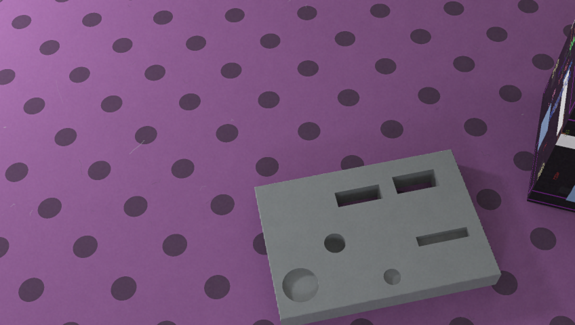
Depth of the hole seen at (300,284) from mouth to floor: 4mm
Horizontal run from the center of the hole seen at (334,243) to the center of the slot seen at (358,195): 44mm
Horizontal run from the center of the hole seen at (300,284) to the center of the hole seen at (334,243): 41mm
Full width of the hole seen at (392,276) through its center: 12mm
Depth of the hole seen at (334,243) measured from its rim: 11mm
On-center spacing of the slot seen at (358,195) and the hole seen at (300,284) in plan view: 85mm
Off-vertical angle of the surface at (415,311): 90 deg
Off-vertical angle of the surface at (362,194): 0 deg
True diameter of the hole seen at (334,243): 16mm
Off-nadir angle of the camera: 33 deg
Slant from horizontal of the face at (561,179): 90 deg
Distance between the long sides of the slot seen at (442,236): 8mm
